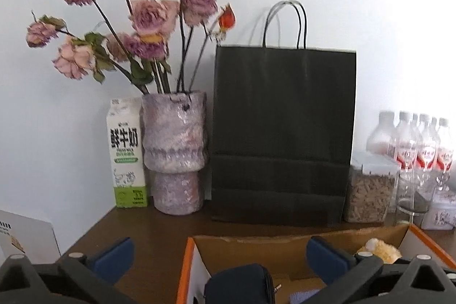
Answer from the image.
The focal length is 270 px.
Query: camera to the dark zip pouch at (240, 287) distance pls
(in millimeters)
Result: about 246 mm
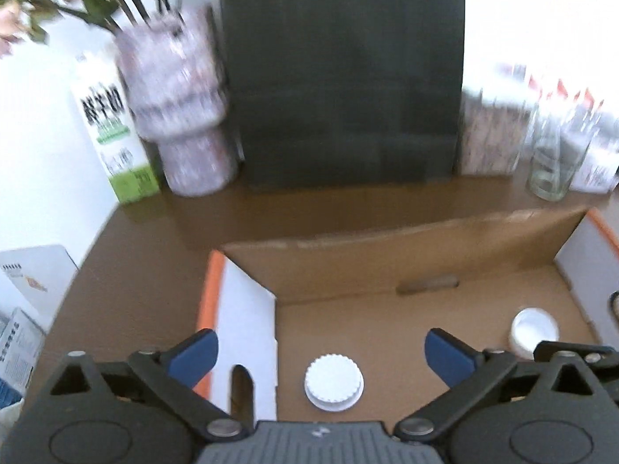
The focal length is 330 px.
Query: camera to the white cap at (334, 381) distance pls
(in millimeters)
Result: about 209 mm
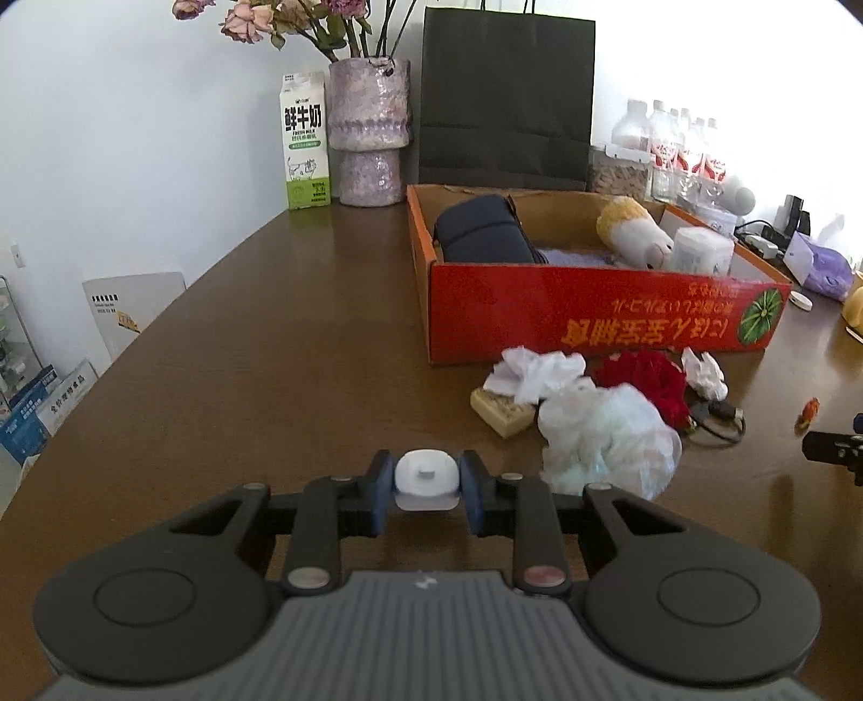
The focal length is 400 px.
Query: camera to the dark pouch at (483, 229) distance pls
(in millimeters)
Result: about 301 mm
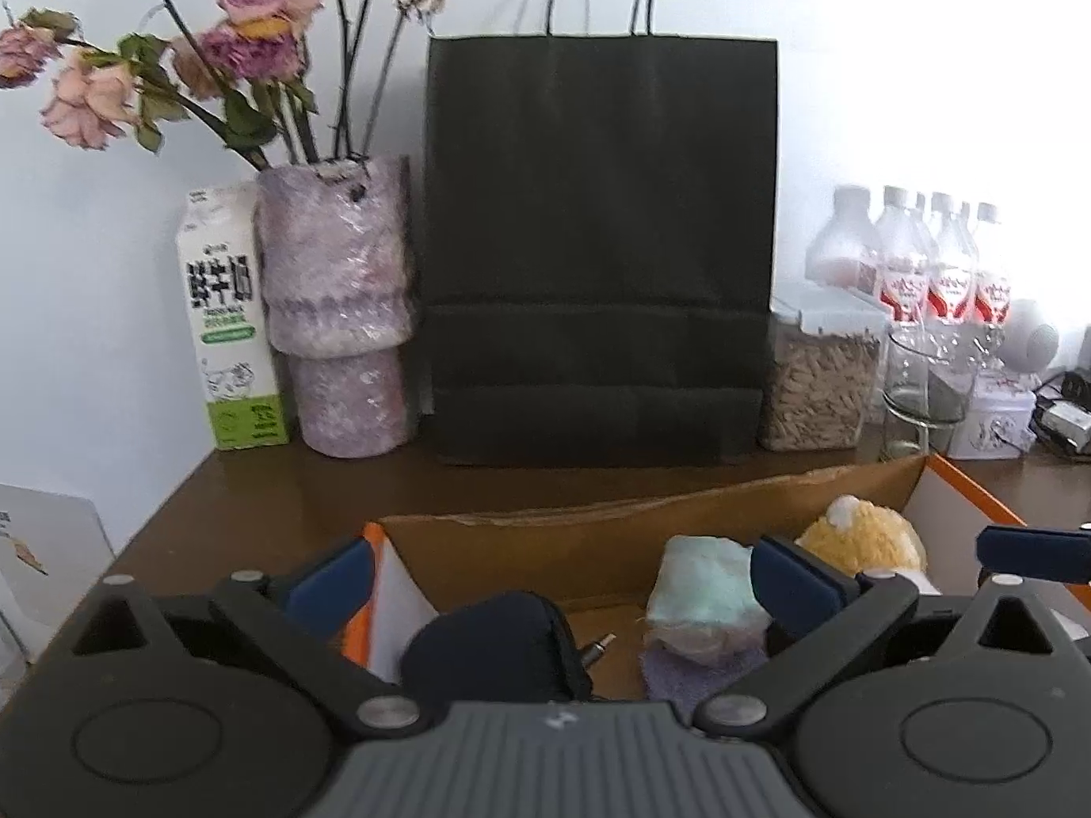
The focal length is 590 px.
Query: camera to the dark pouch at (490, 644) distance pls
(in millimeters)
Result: about 205 mm
